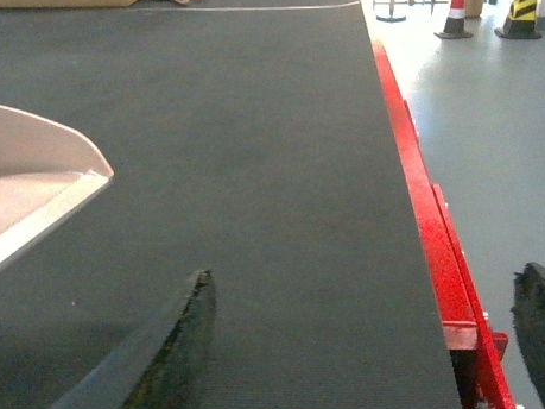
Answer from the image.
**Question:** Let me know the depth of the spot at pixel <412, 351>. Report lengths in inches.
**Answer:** 14.1

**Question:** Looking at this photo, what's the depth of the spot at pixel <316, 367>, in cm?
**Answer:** 35.5

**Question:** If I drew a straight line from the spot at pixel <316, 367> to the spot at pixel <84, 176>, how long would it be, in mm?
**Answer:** 222

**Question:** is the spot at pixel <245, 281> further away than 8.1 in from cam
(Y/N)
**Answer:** Y

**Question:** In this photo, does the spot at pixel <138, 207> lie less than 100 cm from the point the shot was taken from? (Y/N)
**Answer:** Y

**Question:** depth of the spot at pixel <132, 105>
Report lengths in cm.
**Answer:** 82.9

